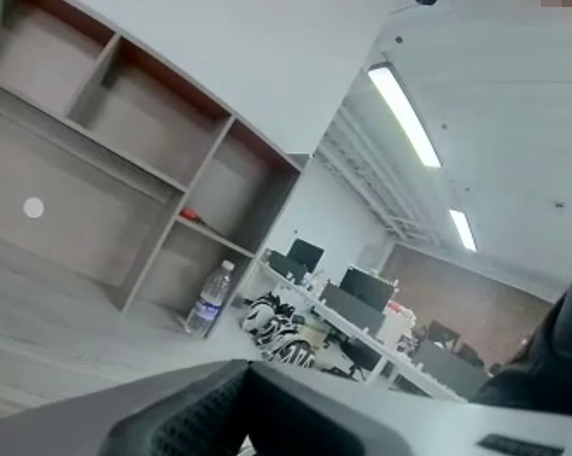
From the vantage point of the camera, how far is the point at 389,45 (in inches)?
76.04

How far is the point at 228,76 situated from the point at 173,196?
371mm

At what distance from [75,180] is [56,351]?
40.8cm

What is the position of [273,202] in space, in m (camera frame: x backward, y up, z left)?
(-0.749, 0.073, 0.034)

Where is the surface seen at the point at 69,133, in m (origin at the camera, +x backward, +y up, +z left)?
(-0.470, 0.230, 0.494)

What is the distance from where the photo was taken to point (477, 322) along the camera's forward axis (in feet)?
12.756

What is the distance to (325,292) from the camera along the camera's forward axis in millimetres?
3064

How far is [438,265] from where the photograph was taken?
187.69 inches

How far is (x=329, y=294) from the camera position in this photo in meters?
3.009

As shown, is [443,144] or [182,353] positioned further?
[443,144]

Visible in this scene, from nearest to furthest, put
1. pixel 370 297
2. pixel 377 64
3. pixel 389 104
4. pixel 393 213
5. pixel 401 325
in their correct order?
pixel 377 64 < pixel 389 104 < pixel 401 325 < pixel 370 297 < pixel 393 213

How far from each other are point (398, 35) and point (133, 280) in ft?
7.995

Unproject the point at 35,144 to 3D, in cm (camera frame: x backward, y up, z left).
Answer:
(-42.8, 20.5, 56.8)

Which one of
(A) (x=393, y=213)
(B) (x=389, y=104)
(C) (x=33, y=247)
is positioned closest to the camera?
(C) (x=33, y=247)

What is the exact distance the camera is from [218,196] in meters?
0.732

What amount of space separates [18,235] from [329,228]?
4509 millimetres

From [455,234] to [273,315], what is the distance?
3530 millimetres

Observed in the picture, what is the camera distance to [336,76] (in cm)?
88.0

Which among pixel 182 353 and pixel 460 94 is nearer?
pixel 182 353

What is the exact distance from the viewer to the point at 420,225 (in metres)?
4.547

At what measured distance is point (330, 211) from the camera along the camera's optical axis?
466.2cm

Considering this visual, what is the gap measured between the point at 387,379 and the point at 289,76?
2871 millimetres
